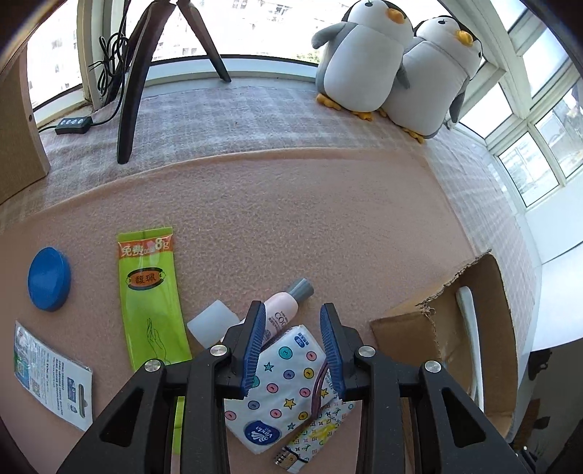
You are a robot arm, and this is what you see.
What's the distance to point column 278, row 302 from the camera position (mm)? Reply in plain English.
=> Measured from the camera, point column 278, row 302 is 140 mm away.
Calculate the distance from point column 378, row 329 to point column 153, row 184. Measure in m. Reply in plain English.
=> A string stretched from point column 378, row 329 to point column 153, row 184 would measure 0.222 m.
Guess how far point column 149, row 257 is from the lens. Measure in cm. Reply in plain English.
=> The distance from the camera to point column 149, row 257 is 13.3 cm.
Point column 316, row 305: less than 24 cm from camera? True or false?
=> True.
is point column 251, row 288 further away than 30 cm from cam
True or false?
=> False.
